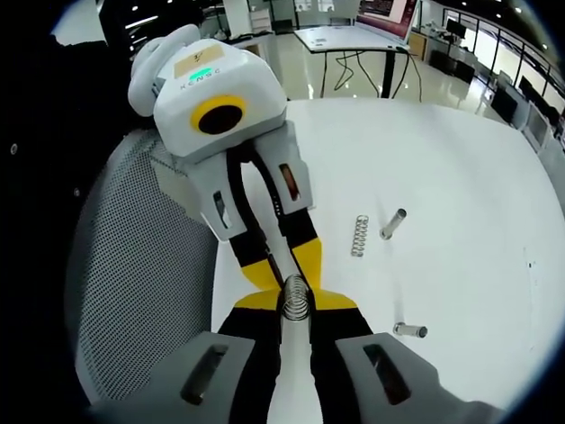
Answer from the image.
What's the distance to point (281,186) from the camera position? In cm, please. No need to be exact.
13
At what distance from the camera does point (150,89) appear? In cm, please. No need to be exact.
7
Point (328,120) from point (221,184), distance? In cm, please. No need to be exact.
32
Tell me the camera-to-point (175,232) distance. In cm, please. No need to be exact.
24
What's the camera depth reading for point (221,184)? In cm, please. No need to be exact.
13
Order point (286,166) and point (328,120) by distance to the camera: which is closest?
point (286,166)
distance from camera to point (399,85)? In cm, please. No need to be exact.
187
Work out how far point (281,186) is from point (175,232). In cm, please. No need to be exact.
19
